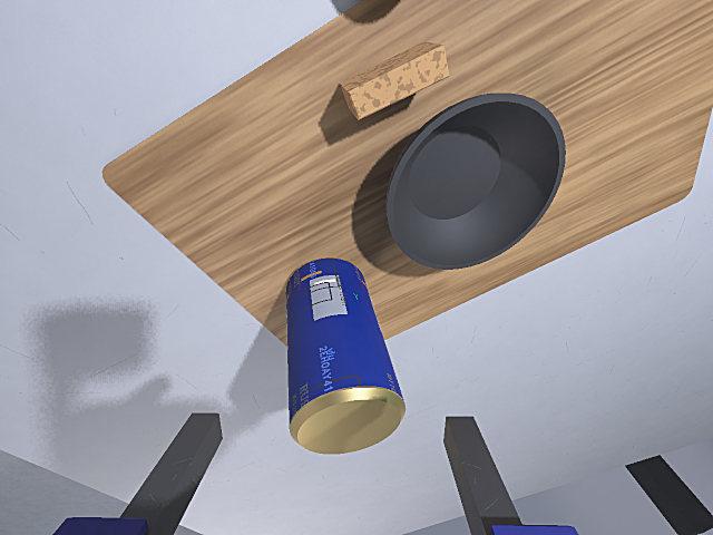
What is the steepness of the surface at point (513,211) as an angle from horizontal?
58 deg

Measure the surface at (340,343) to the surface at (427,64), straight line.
15 centimetres

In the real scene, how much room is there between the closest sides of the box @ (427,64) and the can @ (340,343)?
11 centimetres

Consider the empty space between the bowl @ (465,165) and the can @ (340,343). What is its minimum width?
4 centimetres

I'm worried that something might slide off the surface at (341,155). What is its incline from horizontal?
0 deg

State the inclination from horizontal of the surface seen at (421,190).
0 deg

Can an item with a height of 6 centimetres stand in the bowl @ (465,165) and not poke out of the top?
no

